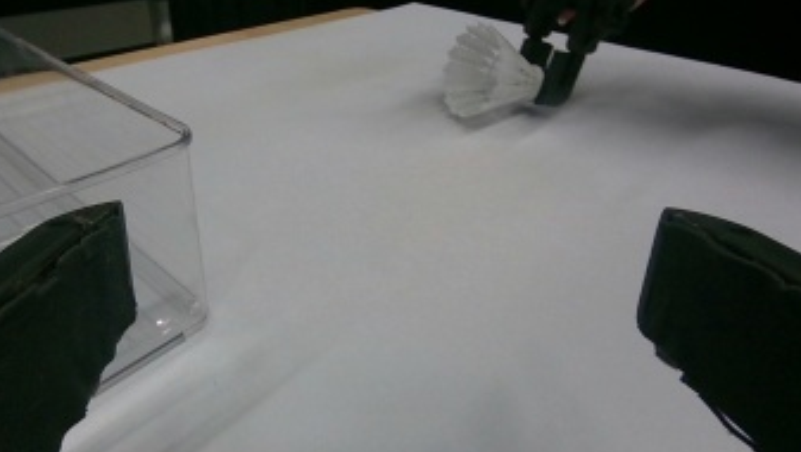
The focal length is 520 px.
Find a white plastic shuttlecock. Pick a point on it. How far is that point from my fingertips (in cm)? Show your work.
Where the fingertips would meet: pixel (383, 214), depth ≈ 11.2 cm
White plastic shuttlecock: pixel (493, 79), depth ≈ 35.6 cm
Ahead = object depth - fingertip depth = 35.6 - 11.2 = 24.4 cm
Right of the fingertips ≈ 9.7 cm
Down from the fingertips ≈ -8.9 cm
Straight-line distance = sqrt(ahead^2 + right^2 + down^2) = sqrt(24.4^2 + 9.7^2 + (-8.9)^2) = 27.7 cm
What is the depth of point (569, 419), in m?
0.17
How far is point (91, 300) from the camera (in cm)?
7.6
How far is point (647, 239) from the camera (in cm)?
26.0
